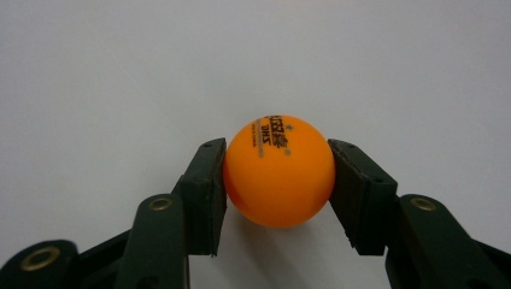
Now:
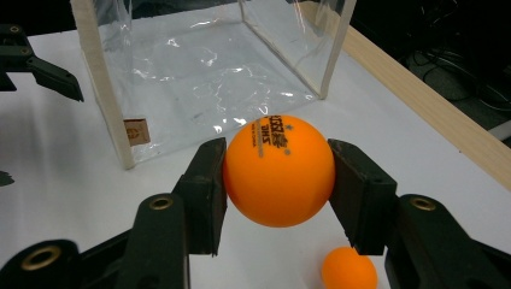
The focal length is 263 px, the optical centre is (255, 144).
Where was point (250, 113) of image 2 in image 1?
out of view
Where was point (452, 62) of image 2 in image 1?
out of view
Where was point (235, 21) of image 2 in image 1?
out of view
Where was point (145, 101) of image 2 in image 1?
out of view
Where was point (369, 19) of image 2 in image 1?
out of view
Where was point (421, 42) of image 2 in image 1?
out of view
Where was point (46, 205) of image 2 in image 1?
out of view
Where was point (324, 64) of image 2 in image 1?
out of view
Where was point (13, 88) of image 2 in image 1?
out of view
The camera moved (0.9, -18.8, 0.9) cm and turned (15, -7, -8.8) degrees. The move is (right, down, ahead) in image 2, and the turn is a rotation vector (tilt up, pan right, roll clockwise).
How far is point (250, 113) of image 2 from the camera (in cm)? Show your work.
Match in image 1: out of view, so can't triangulate
Depth by eye ~ 31.3 cm
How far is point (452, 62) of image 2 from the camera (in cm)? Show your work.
Match in image 1: out of view, so can't triangulate
Depth by eye ~ 156.2 cm
